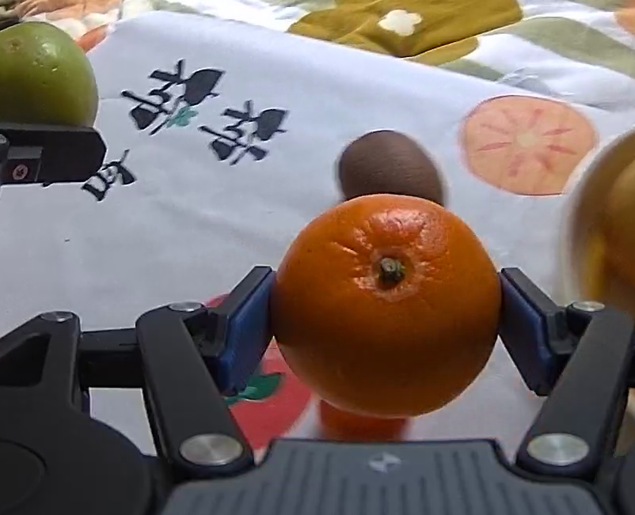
the brown kiwi @ (389, 167) vs pixel (110, 18) farther: Pixel (110, 18).
range to pixel (359, 115): 35.2 cm.
Euclidean distance pixel (359, 115) to the brown kiwi @ (389, 167): 8.2 cm.
